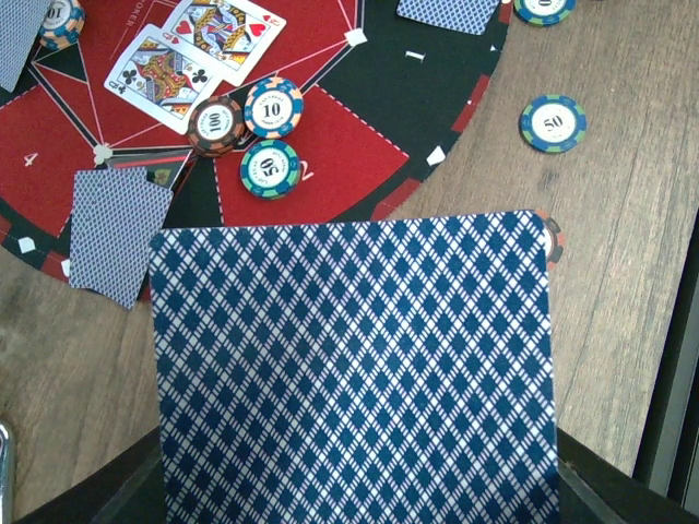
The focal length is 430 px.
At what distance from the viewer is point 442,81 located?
0.29 m

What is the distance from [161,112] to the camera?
0.32m

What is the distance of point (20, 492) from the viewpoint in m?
0.29

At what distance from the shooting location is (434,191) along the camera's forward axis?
27.9 centimetres

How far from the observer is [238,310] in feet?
0.21

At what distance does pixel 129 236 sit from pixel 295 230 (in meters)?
0.27

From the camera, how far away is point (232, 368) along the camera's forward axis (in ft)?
0.21

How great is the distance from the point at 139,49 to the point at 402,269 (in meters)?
0.35

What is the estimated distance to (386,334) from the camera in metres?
0.07

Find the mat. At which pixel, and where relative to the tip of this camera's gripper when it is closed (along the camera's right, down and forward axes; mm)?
(350, 153), offset (-3, -111, 194)

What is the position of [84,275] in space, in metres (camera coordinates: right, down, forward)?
(-0.191, 0.007, 0.301)

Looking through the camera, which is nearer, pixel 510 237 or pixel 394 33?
pixel 510 237

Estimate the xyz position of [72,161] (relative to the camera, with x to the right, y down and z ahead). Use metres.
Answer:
(-0.214, -0.079, 0.321)

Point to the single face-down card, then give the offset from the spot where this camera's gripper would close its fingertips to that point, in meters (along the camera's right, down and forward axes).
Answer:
[115, 229], offset (-0.167, -0.060, 0.201)

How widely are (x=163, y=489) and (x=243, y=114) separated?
27.3cm

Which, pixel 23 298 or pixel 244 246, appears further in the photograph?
pixel 23 298

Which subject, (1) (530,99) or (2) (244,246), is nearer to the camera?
(2) (244,246)

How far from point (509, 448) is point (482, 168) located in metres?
0.24

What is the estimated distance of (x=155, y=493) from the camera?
61 millimetres
